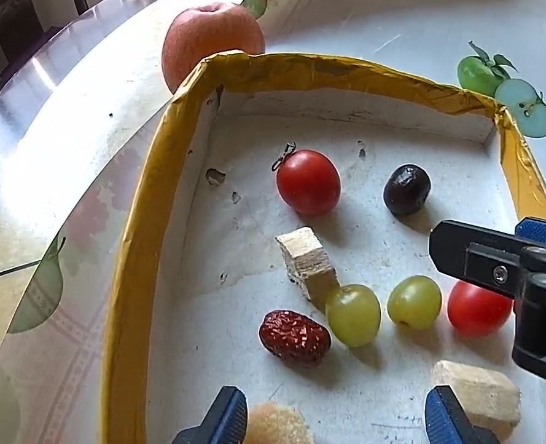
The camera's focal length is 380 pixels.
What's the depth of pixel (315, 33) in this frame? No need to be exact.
roughly 11 in
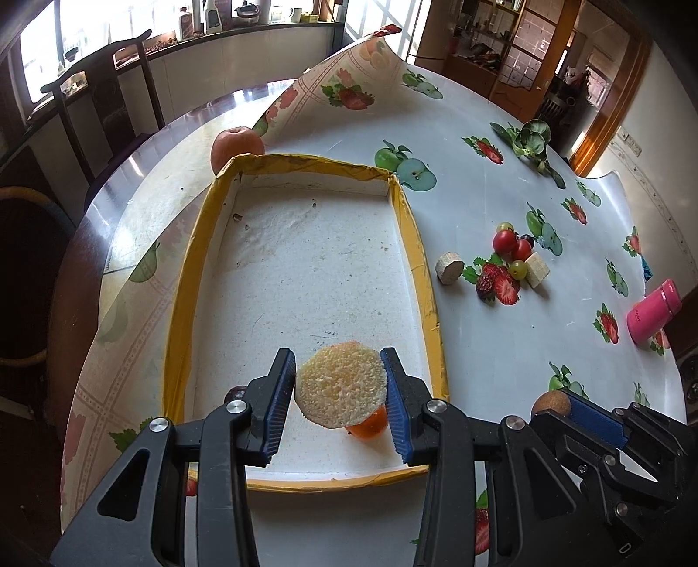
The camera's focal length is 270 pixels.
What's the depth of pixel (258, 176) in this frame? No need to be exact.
roughly 11 in
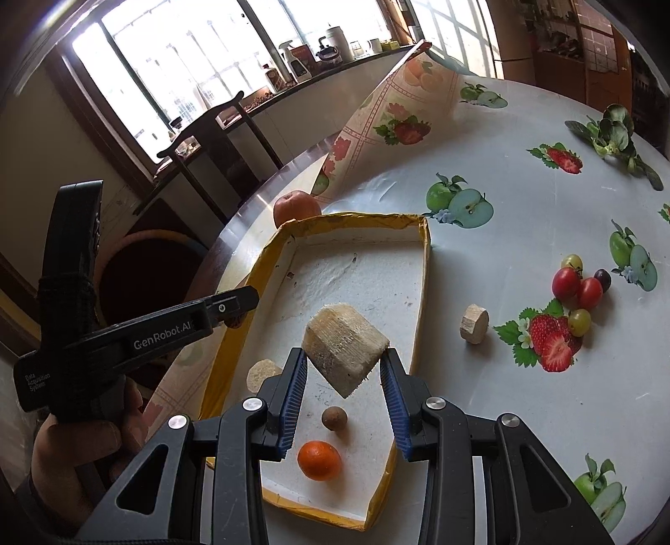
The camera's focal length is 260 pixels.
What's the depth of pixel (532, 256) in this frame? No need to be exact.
roughly 9 in
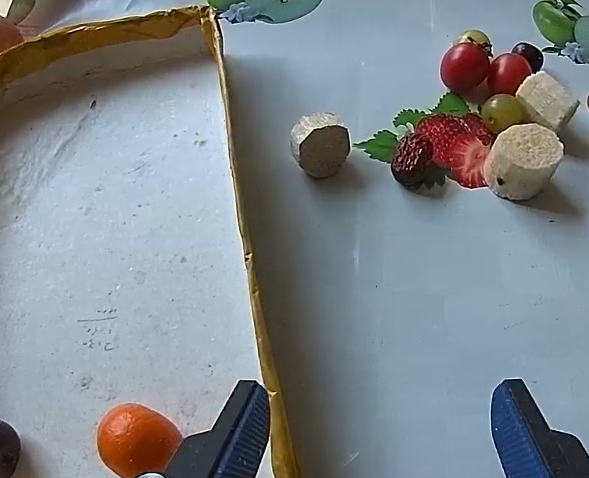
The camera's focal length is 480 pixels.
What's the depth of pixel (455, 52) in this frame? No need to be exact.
roughly 11 in
